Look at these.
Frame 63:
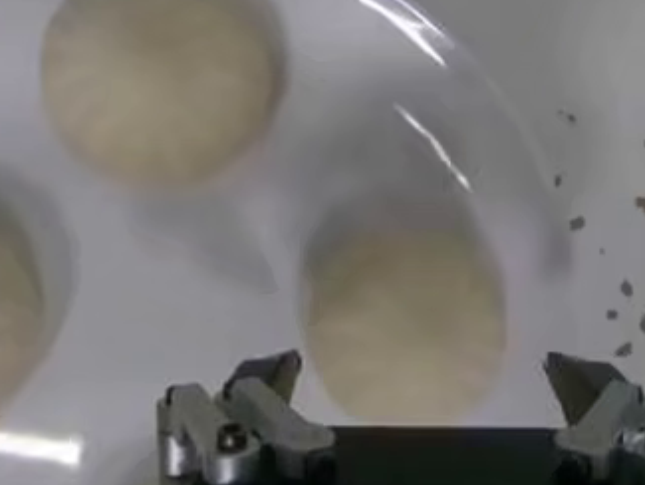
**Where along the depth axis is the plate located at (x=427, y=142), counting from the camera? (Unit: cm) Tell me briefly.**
The plate located at (x=427, y=142) sits 26.9 cm from the camera.

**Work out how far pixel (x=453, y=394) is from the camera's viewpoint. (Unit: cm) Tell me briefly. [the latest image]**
Pixel (x=453, y=394) appears at a camera distance of 27.1 cm.

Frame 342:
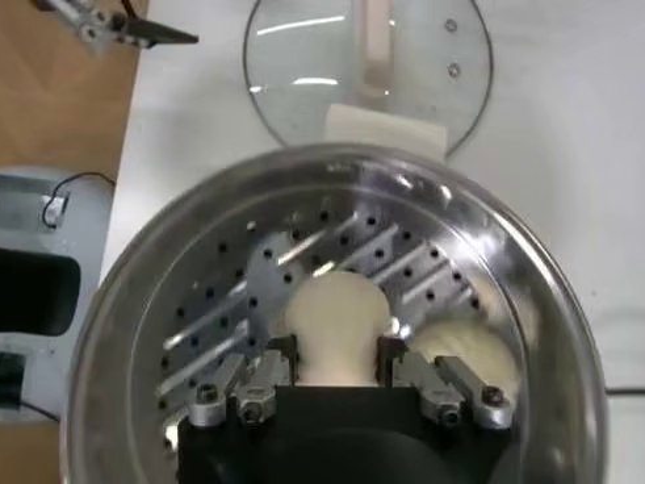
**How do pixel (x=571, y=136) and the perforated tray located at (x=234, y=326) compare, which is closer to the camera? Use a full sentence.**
Between pixel (x=571, y=136) and the perforated tray located at (x=234, y=326), the one more in the foreground is the perforated tray located at (x=234, y=326).

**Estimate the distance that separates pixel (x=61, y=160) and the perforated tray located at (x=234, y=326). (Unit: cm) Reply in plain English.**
Straight-line distance, pixel (x=61, y=160) to the perforated tray located at (x=234, y=326): 114.2 cm.

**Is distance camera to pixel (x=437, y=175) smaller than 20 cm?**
No.

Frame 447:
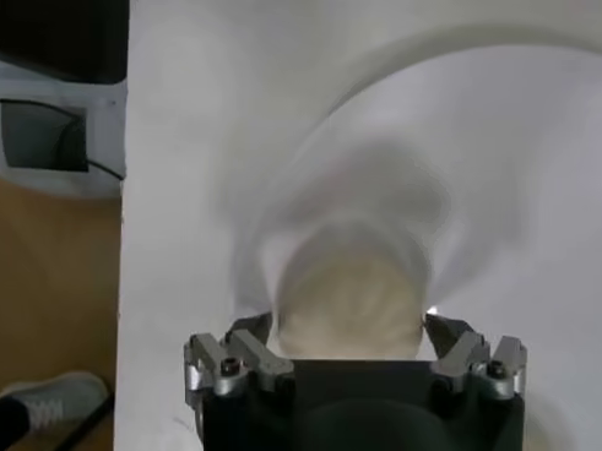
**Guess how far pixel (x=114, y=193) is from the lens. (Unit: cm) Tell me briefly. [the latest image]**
Measured from the camera, pixel (x=114, y=193) is 82.9 cm away.

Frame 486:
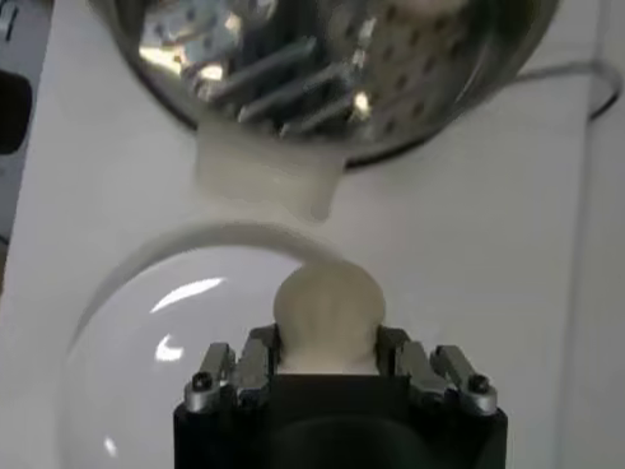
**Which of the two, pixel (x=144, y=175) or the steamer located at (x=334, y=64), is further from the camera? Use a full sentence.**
Of pixel (x=144, y=175) and the steamer located at (x=334, y=64), the more remote from the camera is pixel (x=144, y=175).

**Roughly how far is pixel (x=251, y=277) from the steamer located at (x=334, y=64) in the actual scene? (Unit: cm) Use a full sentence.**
From pixel (x=251, y=277) to the steamer located at (x=334, y=64) it is 21.1 cm.

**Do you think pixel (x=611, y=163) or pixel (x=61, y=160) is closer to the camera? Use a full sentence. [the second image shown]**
For pixel (x=611, y=163) versus pixel (x=61, y=160), closer to the camera is pixel (x=611, y=163).

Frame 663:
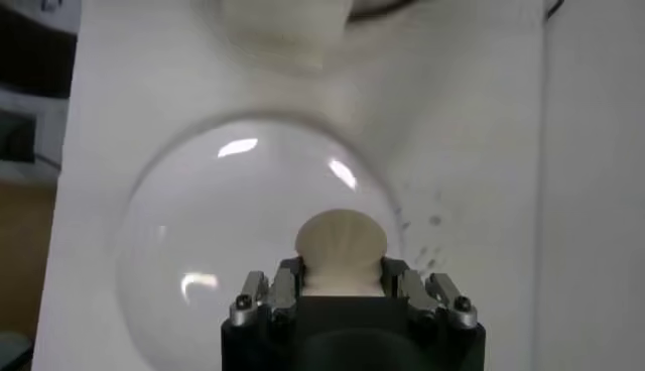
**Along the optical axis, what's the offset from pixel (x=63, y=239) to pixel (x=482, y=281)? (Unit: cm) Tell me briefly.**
The extra depth of pixel (x=482, y=281) over pixel (x=63, y=239) is 7.0 cm.

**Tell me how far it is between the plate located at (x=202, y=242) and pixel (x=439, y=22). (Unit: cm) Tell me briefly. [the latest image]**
The plate located at (x=202, y=242) and pixel (x=439, y=22) are 40.8 cm apart.

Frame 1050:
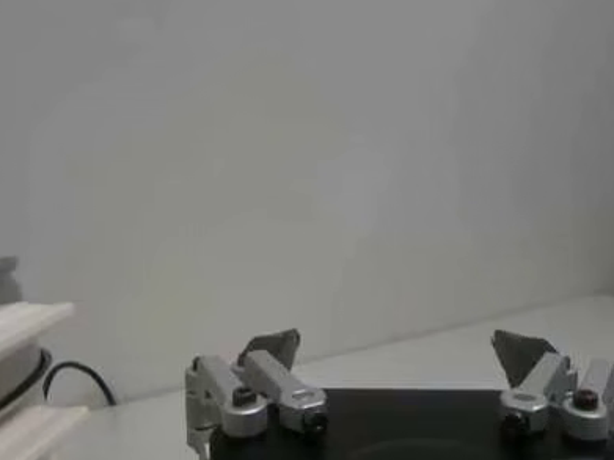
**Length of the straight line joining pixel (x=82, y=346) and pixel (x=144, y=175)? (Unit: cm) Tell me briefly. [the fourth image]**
From pixel (x=82, y=346) to pixel (x=144, y=175) it is 17.0 cm.

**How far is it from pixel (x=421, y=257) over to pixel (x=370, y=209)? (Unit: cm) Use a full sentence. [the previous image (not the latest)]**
Taking depth into account, pixel (x=421, y=257) and pixel (x=370, y=209) are 9.2 cm apart.

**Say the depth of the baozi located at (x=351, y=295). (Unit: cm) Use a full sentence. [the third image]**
As far as I can tell, the baozi located at (x=351, y=295) is 23.0 cm from the camera.

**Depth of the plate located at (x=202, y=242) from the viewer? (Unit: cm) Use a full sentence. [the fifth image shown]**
The plate located at (x=202, y=242) is at a depth of 37.1 cm.

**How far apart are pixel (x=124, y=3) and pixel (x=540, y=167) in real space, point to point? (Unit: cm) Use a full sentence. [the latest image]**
In the real scene, pixel (x=124, y=3) and pixel (x=540, y=167) are separated by 51.2 cm, point to point.

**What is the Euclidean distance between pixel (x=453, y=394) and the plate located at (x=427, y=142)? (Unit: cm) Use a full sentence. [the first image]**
The real-world distance between pixel (x=453, y=394) and the plate located at (x=427, y=142) is approximately 10.6 cm.

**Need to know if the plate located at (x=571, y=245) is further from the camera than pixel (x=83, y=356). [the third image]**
No.

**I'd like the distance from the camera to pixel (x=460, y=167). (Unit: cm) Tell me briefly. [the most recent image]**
The depth at pixel (x=460, y=167) is 58.6 cm.

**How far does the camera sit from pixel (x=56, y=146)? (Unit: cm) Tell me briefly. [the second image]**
The camera is separated from pixel (x=56, y=146) by 118.7 cm.

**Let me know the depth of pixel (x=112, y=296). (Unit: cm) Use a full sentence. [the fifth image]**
Relative to the camera, pixel (x=112, y=296) sits at a depth of 35.9 cm.

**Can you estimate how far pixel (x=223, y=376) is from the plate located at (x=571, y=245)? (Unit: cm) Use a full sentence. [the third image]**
The segment joining the plate located at (x=571, y=245) and pixel (x=223, y=376) has a length of 20.6 cm.

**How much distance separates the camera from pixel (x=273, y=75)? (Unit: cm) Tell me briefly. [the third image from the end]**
Pixel (x=273, y=75) appears at a camera distance of 28.7 cm.

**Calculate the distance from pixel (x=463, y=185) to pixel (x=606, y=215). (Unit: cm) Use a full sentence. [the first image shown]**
A string stretched from pixel (x=463, y=185) to pixel (x=606, y=215) would measure 7.4 cm.

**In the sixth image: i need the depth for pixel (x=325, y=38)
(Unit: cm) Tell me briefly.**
Looking through the camera, pixel (x=325, y=38) is about 57.6 cm away.

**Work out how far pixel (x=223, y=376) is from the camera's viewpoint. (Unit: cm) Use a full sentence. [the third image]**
Relative to the camera, pixel (x=223, y=376) sits at a depth of 14.3 cm.

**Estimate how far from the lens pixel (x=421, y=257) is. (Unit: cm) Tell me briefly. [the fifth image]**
Pixel (x=421, y=257) appears at a camera distance of 41.5 cm.

